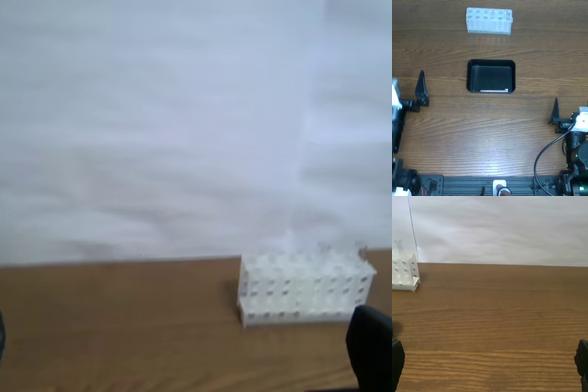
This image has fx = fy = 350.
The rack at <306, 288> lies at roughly 50.2cm from the camera.
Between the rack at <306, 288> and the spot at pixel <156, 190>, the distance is 28.1cm.
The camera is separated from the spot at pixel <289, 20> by 51.9cm.
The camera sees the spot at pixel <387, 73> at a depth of 57.6cm.
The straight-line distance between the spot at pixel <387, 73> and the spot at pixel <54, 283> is 64.1cm.
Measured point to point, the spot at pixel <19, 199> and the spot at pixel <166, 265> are 28.0cm apart.
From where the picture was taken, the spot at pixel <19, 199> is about 57.3cm away.
